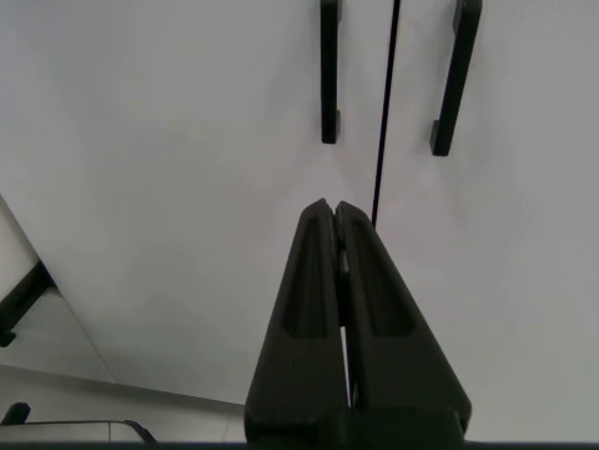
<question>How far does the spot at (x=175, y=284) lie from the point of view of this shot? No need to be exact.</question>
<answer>Around 18 inches.</answer>
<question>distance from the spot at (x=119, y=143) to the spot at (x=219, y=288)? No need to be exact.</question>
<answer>Around 7 inches.</answer>
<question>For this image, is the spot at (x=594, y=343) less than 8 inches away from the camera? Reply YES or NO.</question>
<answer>NO.</answer>
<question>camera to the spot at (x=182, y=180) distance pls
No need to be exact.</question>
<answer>Around 14 inches.</answer>
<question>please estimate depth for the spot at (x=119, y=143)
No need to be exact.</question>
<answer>Around 13 inches.</answer>
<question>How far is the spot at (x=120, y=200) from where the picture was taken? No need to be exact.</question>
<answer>Around 15 inches.</answer>
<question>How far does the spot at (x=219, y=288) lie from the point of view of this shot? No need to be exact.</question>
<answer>Around 18 inches.</answer>
